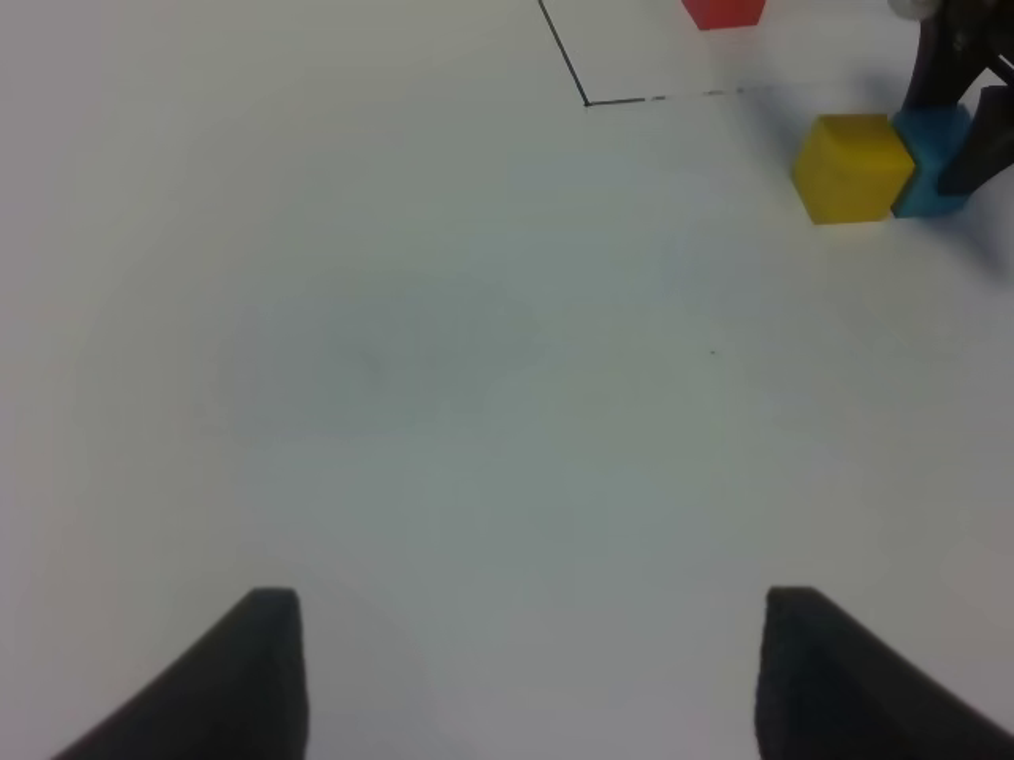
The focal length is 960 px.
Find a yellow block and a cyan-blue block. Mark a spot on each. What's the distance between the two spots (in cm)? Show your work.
Yellow block: at (853, 170), depth ≈ 46.0 cm
Cyan-blue block: at (935, 133), depth ≈ 47.5 cm
Offset in the image plane ≈ 5.0 cm
Depth offset = 47.5 - 46.0 = 1.5 cm
Distance = sqrt(offset in the image plane^2 + depth offset^2) = sqrt(5.0^2 + 1.5^2) = 5.2 cm
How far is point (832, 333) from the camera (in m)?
0.445
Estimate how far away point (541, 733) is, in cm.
33.2
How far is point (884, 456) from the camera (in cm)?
40.9
